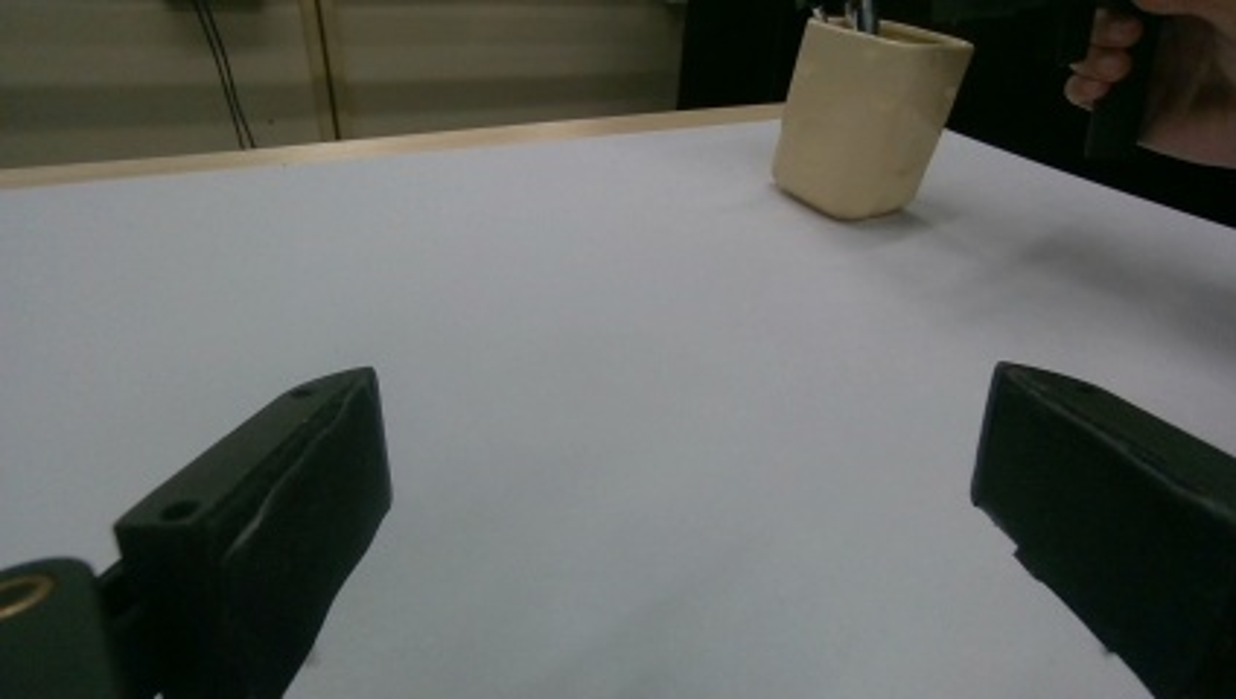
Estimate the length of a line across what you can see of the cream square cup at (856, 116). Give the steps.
Actual size ≈ 9.7 cm
Edges: (789, 97), (937, 140)
Size in the image = √((937 - 789)² + (140 - 97)²) = 154 px
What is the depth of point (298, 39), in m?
1.278
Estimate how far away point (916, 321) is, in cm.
32.2
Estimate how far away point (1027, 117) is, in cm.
83.3
